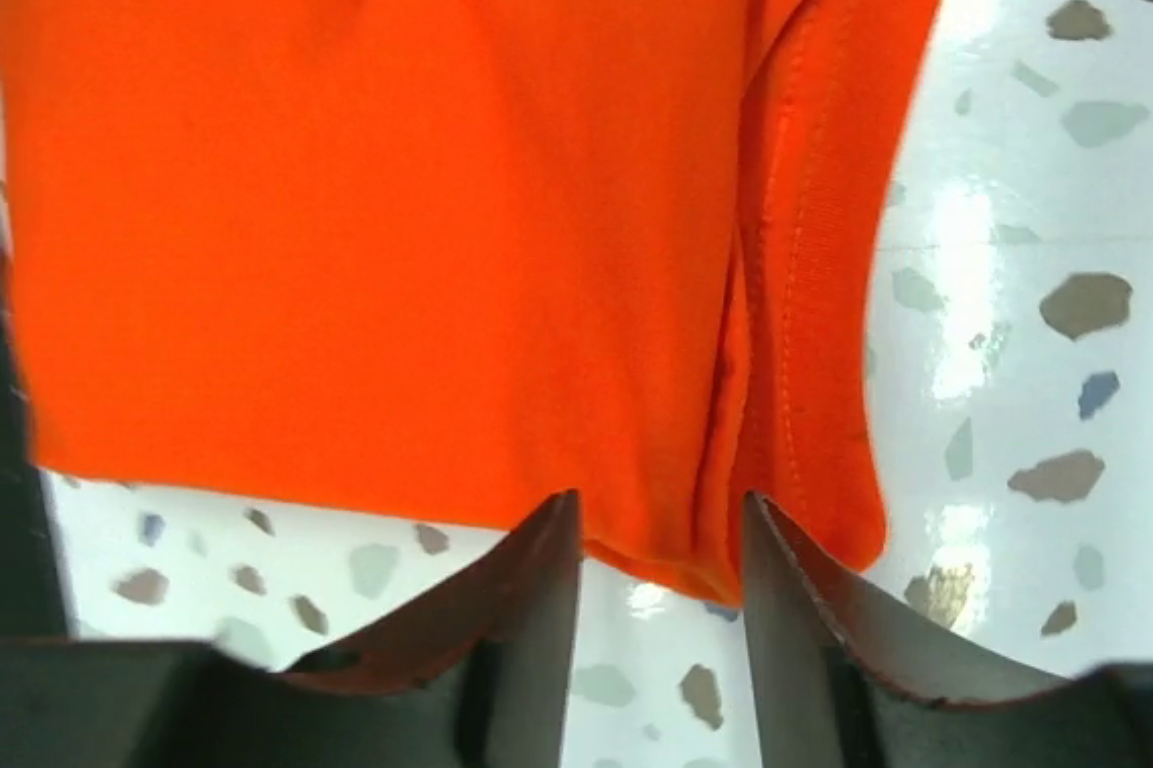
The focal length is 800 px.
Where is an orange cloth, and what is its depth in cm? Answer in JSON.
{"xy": [416, 217], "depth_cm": 17.3}
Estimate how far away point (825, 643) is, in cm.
8.2
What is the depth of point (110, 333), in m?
0.194
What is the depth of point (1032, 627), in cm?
19.5
